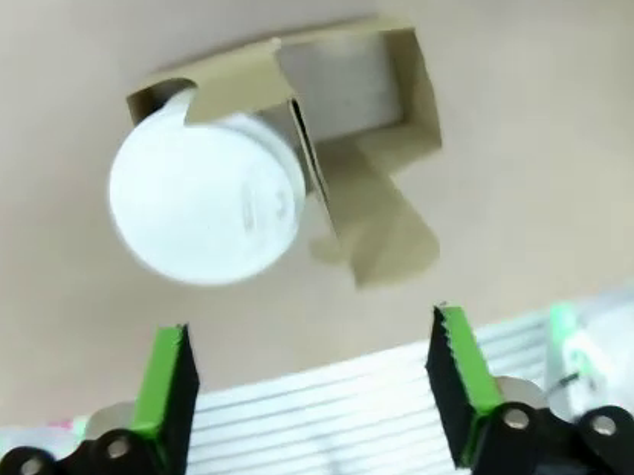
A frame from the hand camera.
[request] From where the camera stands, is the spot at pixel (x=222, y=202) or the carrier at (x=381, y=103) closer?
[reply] Going with the spot at pixel (x=222, y=202).
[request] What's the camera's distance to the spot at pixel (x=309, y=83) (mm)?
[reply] Somewhere near 401 millimetres.
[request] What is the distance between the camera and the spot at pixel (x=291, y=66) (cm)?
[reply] Estimated at 39.3 centimetres.
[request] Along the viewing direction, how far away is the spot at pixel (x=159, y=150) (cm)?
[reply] Depth: 22.3 centimetres.
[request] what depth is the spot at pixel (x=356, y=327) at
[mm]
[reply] 497 millimetres or so.
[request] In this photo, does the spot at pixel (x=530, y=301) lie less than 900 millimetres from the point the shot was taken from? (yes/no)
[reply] yes
